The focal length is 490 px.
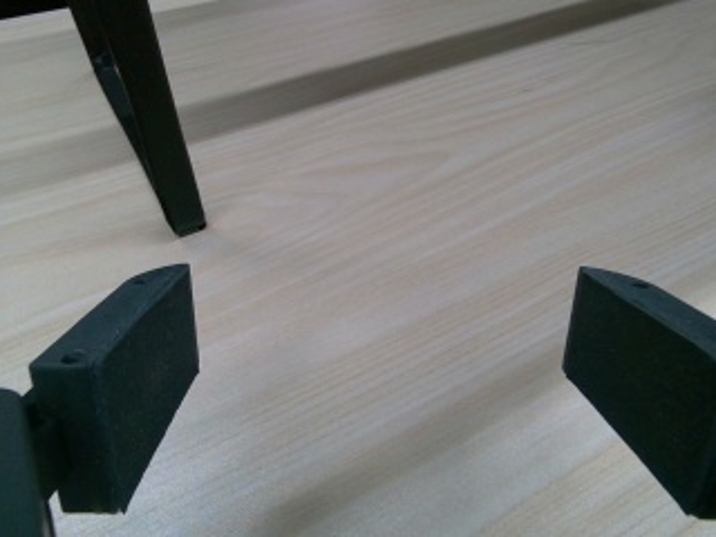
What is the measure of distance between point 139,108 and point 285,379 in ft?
0.329

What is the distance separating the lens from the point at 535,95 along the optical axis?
29.6cm

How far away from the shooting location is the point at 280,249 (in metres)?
0.199

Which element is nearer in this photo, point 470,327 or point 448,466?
point 448,466

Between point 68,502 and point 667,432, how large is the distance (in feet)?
0.313

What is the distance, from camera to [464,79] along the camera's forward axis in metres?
0.315

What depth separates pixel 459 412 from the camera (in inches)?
5.73

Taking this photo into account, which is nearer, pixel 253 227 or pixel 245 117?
pixel 253 227

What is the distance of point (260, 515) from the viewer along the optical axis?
0.408 ft

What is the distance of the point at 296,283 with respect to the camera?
0.185m

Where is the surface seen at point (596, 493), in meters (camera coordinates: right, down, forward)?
(0.062, 0.059, 0.128)

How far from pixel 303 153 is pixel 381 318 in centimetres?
11.9

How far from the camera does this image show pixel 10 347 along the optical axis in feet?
0.538

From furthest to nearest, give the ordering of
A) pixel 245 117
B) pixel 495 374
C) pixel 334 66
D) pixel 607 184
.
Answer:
pixel 334 66, pixel 245 117, pixel 607 184, pixel 495 374

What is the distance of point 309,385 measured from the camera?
0.152 meters

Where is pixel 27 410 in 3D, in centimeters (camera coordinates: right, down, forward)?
(-4.4, 1.9, 6.3)

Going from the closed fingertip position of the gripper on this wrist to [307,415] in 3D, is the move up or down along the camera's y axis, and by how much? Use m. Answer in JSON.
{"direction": "down", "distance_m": 0.036}

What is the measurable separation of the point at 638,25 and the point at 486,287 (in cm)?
32.1

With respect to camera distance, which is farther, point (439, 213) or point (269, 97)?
point (269, 97)

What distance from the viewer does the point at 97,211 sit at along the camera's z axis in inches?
8.66

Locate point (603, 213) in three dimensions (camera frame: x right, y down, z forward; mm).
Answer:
(105, -24, 212)

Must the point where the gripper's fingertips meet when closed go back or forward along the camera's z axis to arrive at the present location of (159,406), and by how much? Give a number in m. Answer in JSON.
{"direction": "back", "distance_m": 0.032}

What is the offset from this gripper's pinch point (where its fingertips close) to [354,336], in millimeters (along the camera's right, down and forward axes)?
(-6, 16, 53)

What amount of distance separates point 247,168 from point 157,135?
0.080 meters

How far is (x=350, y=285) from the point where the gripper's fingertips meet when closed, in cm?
7.1

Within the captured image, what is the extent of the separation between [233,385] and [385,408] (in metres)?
0.048

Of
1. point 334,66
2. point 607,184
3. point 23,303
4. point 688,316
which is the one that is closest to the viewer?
point 688,316
